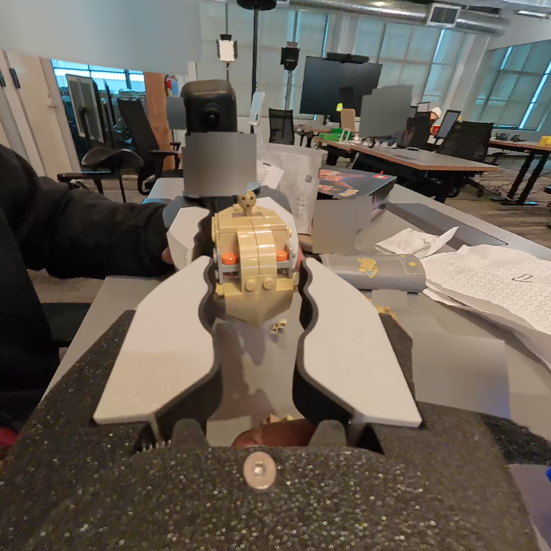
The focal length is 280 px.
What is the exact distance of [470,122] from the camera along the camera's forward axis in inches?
112.66

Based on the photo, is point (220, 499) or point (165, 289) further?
point (165, 289)

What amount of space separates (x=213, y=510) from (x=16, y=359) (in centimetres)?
29.5

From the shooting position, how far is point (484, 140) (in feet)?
9.410

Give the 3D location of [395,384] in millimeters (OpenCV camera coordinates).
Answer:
(30, 28, 71)

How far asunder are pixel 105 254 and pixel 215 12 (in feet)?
21.408

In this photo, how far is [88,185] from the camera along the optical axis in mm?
2447

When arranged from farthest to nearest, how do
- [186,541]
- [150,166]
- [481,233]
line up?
[150,166], [481,233], [186,541]

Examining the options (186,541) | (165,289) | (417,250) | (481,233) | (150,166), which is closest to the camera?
(186,541)

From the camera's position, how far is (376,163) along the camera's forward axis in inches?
113.00

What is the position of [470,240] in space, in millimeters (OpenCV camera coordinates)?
(370, -67, 555)

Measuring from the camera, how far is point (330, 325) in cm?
8.8

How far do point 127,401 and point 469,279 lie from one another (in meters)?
0.418

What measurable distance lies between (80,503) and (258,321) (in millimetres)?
95

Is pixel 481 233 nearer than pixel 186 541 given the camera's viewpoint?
No

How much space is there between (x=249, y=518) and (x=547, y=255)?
0.682 m

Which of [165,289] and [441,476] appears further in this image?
[165,289]

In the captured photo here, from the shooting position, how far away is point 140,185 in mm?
2144

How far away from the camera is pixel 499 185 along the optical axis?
4.846 metres

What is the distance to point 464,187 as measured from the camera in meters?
5.034

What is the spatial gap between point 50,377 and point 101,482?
306mm

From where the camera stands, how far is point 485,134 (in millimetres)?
2776

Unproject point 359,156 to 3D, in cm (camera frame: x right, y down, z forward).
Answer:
(89.5, -129.2, 310.5)
